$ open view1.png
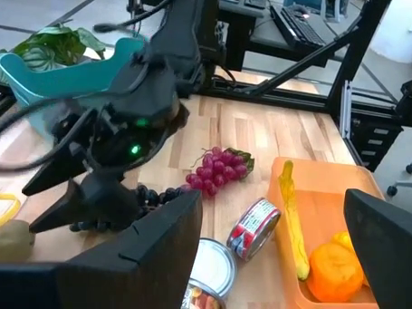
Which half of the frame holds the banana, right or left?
right

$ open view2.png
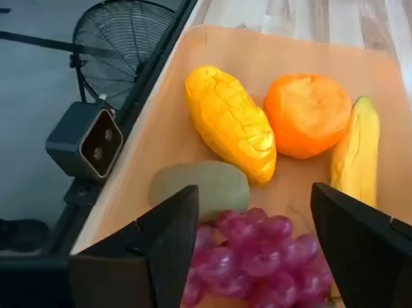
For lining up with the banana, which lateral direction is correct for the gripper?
right

